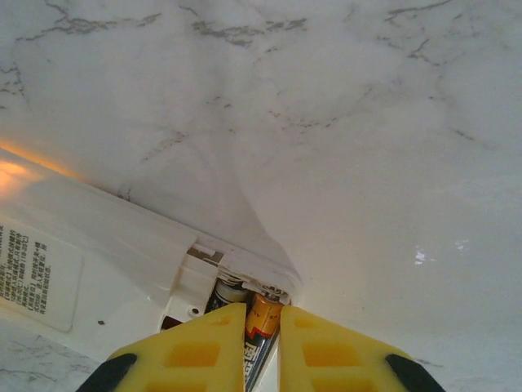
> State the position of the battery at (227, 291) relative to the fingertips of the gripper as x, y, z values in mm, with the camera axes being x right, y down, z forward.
(-10, -10, -4)
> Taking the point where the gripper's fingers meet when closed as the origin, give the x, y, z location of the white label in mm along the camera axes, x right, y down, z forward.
(-65, -16, 0)
